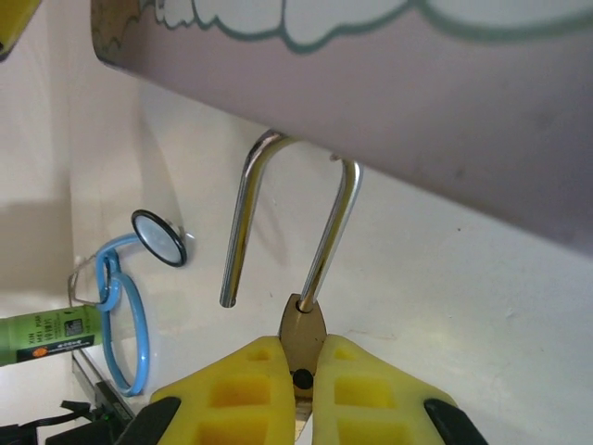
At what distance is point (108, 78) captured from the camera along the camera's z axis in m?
0.371

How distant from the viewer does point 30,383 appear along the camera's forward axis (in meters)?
0.581

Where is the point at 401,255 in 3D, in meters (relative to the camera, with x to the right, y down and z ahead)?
(0.033, 0.010, 0.113)

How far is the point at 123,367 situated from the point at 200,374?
0.361m

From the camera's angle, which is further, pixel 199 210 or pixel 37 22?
pixel 37 22

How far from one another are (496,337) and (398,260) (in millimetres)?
34

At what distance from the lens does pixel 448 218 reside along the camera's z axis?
0.332 ft

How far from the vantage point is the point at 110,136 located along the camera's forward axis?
375 mm

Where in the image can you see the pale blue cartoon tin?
[389,74]

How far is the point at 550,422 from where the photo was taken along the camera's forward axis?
8.4cm

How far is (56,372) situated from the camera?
60.4cm

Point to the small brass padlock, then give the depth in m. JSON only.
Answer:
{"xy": [303, 321], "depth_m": 0.093}

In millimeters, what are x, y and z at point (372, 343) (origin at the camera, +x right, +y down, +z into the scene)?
(26, 41, 124)

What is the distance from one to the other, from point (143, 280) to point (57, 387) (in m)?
0.458

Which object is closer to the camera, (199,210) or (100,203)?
(199,210)

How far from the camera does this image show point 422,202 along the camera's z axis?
0.107 metres

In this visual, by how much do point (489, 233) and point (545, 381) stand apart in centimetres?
3.7

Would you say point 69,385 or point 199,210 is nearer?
point 199,210

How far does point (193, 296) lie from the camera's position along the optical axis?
23.4 centimetres
